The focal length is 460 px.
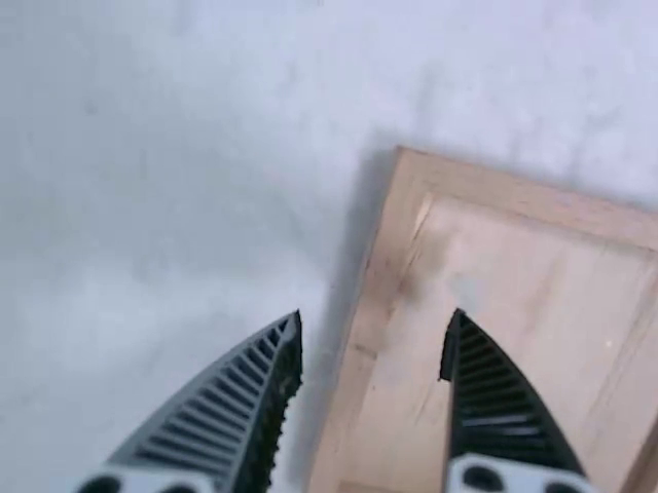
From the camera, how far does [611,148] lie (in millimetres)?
127

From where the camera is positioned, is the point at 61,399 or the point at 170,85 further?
the point at 61,399

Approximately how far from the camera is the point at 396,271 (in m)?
0.126

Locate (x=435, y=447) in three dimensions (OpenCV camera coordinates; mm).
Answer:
(34, 63, 149)

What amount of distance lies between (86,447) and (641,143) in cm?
18.7

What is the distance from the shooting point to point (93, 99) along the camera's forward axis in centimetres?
11.9

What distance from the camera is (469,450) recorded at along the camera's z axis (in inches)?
3.18

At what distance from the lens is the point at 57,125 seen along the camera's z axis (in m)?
0.120

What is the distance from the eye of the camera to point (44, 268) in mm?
131

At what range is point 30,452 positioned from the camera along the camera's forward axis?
0.481 feet

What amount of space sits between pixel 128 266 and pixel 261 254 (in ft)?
0.123

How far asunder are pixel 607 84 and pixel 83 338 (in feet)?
0.530

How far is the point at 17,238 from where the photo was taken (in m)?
0.128

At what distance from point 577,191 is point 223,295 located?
104 mm

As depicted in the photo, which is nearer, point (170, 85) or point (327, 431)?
point (170, 85)

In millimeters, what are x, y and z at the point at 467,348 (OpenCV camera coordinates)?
(31, 22, 105)

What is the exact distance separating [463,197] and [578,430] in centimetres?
8.9

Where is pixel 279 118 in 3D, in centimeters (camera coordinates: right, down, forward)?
(-1.3, -3.4, 12.2)

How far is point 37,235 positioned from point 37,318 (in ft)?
0.082

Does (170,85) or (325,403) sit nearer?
(170,85)

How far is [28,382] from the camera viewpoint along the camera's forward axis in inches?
5.51
